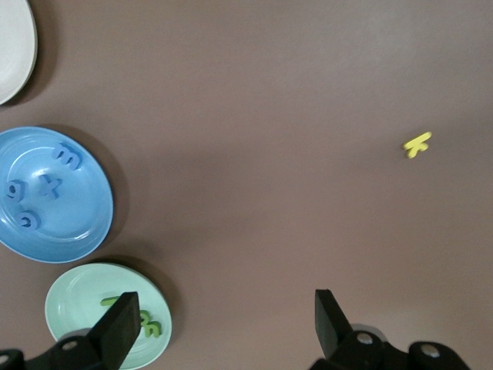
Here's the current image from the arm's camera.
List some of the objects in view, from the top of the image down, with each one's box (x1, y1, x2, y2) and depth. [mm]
- blue plate: [0, 127, 113, 263], 432 mm
- yellow letter k: [402, 132, 431, 159], 390 mm
- blue plastic letter: [52, 143, 82, 170], 410 mm
- blue plastic letter: [39, 175, 62, 200], 422 mm
- blue plastic letter: [6, 180, 25, 202], 416 mm
- blue plastic letter: [17, 211, 39, 230], 427 mm
- light green plate: [45, 263, 172, 370], 472 mm

